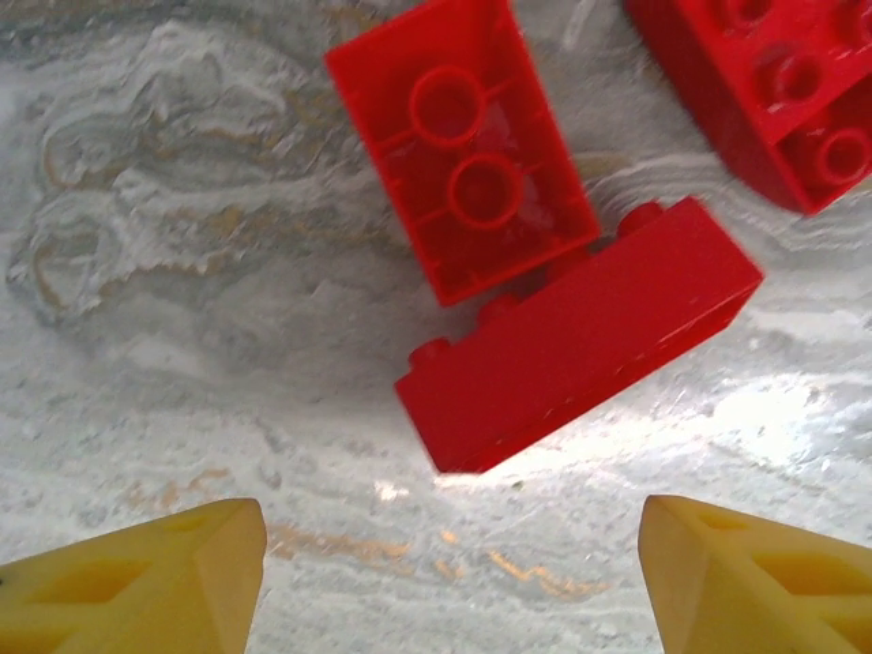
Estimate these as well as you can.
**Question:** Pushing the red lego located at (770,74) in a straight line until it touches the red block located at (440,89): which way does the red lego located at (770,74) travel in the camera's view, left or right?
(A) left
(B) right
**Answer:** (A) left

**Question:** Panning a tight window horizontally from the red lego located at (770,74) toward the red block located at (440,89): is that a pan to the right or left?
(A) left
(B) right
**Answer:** (A) left

